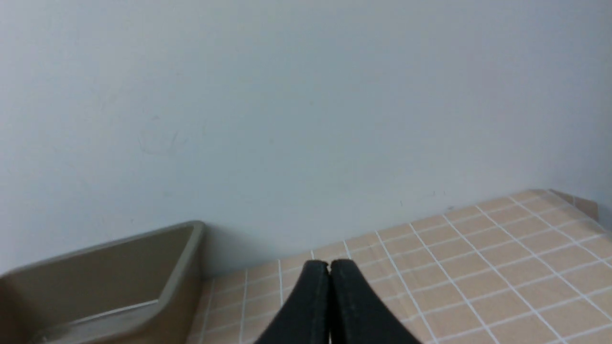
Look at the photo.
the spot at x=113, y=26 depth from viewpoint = 50.4 cm
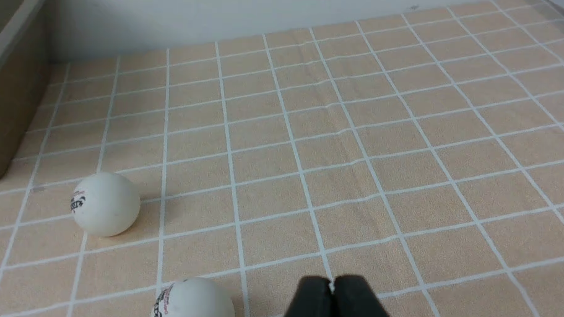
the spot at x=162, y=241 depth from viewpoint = 35.2 cm
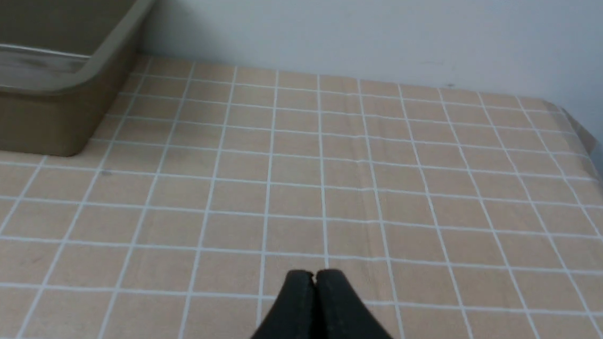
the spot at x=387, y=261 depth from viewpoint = 36.8 cm
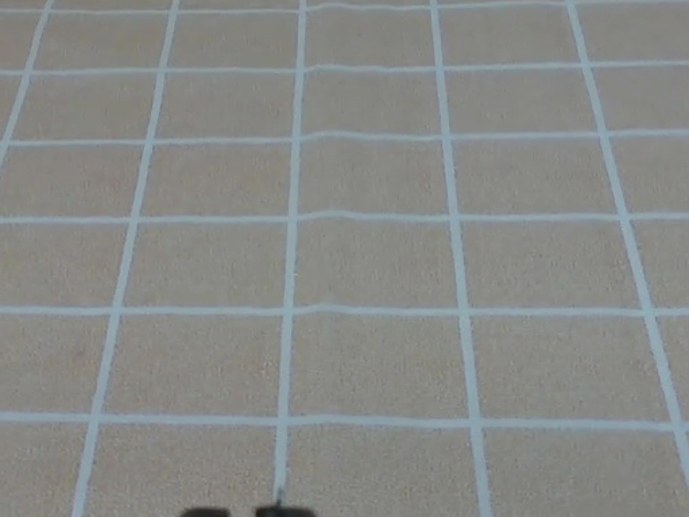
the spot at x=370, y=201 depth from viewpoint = 43.3 cm
